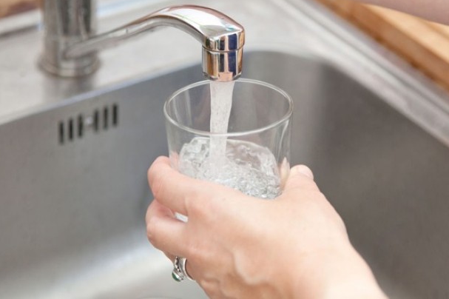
[request] How much length does the glass rim @ x=229, y=134 have?
A: 47mm
B: 84mm
C: 15mm
D: 26mm
[reply] B: 84mm
[request] Depth-wise, the faucet base @ x=71, y=66 or the chrome faucet spout @ x=188, y=21: which comes first?
A: the chrome faucet spout
B: the faucet base
[reply] A: the chrome faucet spout
[request] What's the clear glass tumbler @ x=234, y=141's width?
A: 23mm
B: 88mm
C: 45mm
D: 172mm
[reply] B: 88mm
[request] What's your best estimate of how long the faucet base @ x=71, y=66 is?
A: 34mm
B: 115mm
C: 76mm
D: 51mm
[reply] D: 51mm
[request] Tell me how far into the scene the clear glass tumbler @ x=234, y=141 sits, measured from the camera.
A: 402mm
B: 816mm
[reply] B: 816mm
